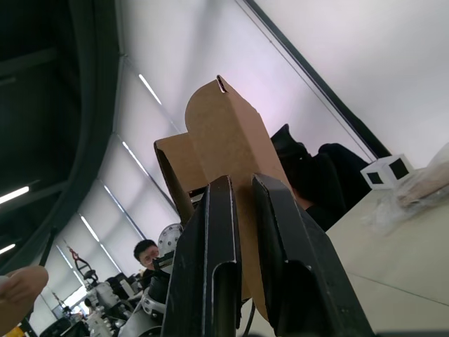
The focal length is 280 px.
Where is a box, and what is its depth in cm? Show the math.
Position in the image: (387, 171)
Opposite edges: (369, 184), (407, 159)
Apparent size = sqrt((407 - 369)^2 + (184 - 159)^2) = 45 px
Physical size: about 12.2 cm
Distance from the camera = focal length * physical size / apparent size = 280 * 12.2 / 45 = 75.9 cm
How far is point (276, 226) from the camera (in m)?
0.07
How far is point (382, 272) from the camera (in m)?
0.46
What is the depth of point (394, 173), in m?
0.72
